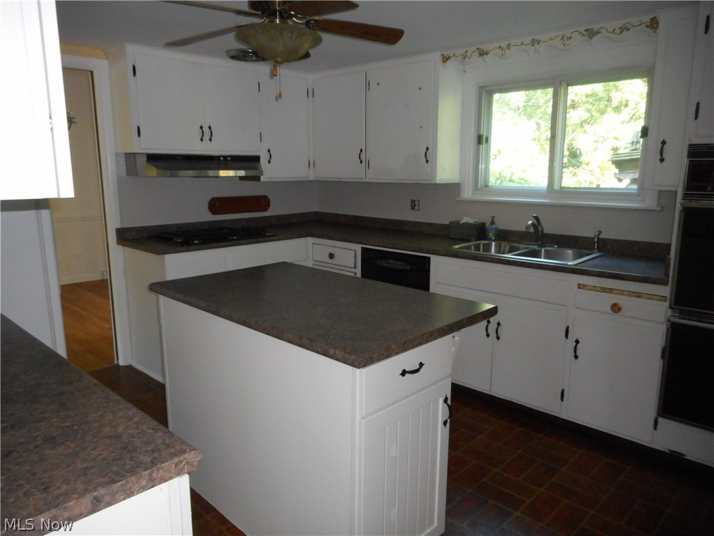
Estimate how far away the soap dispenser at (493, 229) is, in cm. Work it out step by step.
Endpoints: (493, 215), (491, 240)
Physical size ≈ 17.1 cm
Apparent size = √((493 − 491)² + (240 − 215)²) = 25 px
Focal length ≈ 520 px
Depth = focal length × physical size / apparent size = 520 × 17.1 / 25 = 355.7 cm
